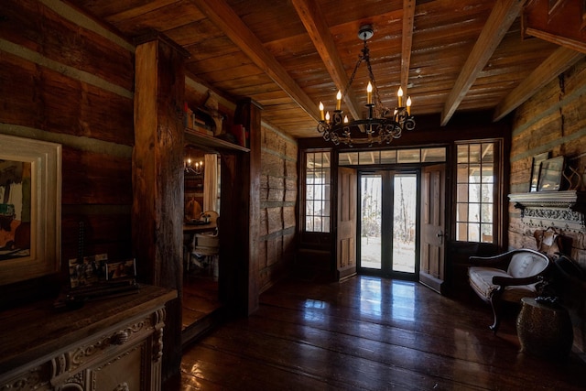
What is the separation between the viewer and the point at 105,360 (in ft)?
4.00

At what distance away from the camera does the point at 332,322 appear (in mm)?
2863

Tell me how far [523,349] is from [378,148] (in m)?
3.16

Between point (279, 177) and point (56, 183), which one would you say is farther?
point (279, 177)

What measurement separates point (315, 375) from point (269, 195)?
246 cm

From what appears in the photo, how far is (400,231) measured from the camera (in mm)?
4570

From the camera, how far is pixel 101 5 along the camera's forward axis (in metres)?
1.56

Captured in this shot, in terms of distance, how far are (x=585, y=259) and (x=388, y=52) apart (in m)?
2.48

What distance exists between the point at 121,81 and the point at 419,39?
234 cm

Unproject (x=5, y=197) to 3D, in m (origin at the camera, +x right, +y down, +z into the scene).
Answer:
(-1.48, 0.01, 1.26)

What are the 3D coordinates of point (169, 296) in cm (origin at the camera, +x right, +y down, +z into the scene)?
(-76, 62, 151)

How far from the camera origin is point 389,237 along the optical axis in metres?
4.55

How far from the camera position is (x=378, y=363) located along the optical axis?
2145 millimetres

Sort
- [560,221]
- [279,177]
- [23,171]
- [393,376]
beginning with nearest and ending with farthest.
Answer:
[23,171] < [393,376] < [560,221] < [279,177]

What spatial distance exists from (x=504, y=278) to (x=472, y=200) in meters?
1.58

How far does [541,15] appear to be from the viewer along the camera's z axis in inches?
61.3

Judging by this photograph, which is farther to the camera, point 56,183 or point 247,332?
point 247,332

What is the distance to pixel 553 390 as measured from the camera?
6.08 feet

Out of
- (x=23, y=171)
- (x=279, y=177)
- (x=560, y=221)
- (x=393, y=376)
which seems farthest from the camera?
(x=279, y=177)

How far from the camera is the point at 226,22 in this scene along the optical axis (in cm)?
162

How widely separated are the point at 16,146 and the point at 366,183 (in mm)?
4548

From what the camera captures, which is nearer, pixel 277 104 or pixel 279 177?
pixel 277 104

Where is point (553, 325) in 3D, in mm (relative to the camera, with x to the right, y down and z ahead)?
(2273, 1134, 2139)
